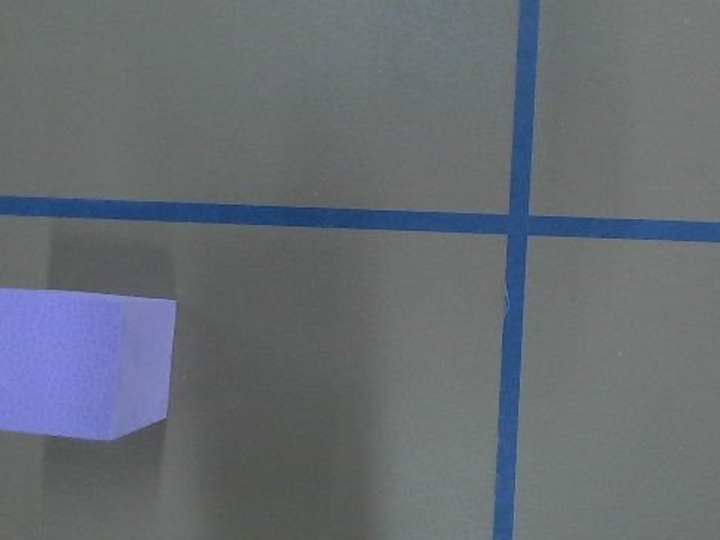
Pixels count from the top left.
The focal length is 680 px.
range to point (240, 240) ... 35 cm.
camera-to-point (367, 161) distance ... 35 cm.
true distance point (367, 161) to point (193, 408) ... 15 cm.
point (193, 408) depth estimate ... 35 cm.
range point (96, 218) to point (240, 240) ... 8 cm.
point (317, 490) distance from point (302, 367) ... 6 cm.
